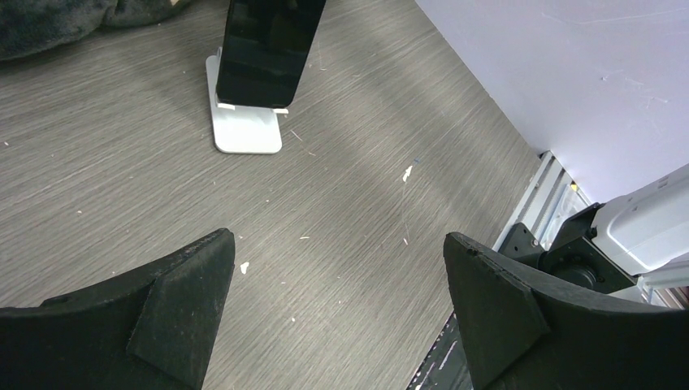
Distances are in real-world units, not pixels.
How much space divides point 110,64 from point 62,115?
2.57 inches

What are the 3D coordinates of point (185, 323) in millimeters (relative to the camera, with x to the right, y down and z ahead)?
(-47, 37, 103)

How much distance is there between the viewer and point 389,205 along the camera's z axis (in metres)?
0.41

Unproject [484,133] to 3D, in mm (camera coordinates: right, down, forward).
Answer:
(226, -102, 563)

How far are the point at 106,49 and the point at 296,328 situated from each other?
30.7 cm

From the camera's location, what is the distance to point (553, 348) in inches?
2.85

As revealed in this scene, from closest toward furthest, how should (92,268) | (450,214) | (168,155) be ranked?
(92,268) → (168,155) → (450,214)

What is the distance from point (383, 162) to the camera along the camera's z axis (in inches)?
17.04

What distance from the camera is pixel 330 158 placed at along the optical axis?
1.300ft

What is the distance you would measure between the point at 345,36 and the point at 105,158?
1.109 feet

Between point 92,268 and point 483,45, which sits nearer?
point 92,268

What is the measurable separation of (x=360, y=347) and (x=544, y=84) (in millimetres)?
526

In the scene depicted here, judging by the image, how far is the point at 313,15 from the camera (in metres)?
0.28

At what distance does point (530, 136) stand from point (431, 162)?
0.27 meters

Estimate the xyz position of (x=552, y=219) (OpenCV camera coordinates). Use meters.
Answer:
(0.338, 0.037, 0.566)

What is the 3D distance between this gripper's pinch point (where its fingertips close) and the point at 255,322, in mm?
187

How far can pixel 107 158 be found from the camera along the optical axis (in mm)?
286

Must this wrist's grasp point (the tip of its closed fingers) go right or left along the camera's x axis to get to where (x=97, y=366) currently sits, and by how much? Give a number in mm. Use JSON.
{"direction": "left", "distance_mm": 45}

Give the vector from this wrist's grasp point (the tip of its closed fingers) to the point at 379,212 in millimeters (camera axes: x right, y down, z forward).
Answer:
(42, 0, 252)

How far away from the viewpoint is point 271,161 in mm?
359

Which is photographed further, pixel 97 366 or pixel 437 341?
pixel 437 341

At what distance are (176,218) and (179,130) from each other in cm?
8.6

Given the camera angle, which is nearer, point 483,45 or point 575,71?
point 575,71

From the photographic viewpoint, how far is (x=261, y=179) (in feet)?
1.14

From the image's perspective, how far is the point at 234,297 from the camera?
29.6 cm

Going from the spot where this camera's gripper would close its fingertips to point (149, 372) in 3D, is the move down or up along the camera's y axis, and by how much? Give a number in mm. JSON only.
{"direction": "down", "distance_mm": 25}

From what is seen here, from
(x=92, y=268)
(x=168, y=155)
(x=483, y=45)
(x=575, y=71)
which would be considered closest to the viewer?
(x=92, y=268)
